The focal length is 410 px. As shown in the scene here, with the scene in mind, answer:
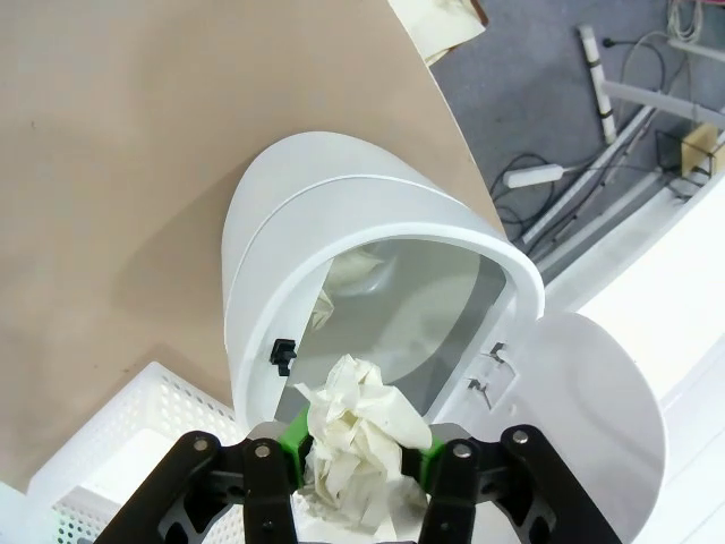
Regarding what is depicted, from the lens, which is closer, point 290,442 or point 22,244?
point 290,442

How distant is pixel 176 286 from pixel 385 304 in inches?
5.69

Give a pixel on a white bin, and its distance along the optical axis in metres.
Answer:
(341, 227), 0.129 metres

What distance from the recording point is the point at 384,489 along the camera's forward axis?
4.13 inches

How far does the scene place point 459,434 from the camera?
11.3cm

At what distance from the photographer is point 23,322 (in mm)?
229

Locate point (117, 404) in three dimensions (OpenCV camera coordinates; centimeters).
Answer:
(-19.4, 9.5, 27.6)

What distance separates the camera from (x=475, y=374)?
194 mm

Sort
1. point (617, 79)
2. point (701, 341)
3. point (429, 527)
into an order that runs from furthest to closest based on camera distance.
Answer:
point (617, 79), point (701, 341), point (429, 527)

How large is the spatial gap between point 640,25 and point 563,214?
941mm

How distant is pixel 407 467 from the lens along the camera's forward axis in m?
0.11

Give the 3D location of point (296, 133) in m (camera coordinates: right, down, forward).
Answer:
(-0.039, -0.089, 0.231)

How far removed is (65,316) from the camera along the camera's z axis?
0.24m

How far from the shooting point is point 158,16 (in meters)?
0.17

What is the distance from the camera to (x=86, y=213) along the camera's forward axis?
21.2 centimetres

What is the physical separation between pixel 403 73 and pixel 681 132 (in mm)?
2175

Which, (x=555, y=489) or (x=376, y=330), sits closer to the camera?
(x=555, y=489)

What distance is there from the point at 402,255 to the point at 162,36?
200mm
